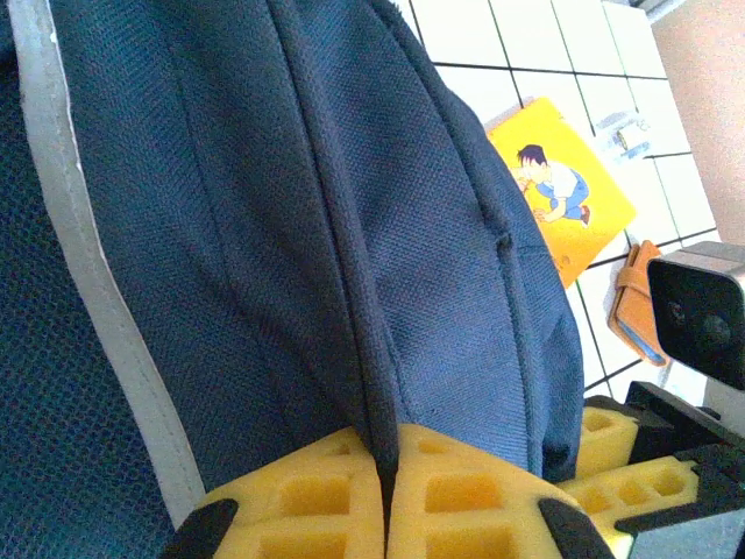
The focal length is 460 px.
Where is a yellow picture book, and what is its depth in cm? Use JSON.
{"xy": [580, 209], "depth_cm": 41.1}
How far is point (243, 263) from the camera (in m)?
0.089
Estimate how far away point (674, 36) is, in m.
0.612
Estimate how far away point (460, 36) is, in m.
0.409
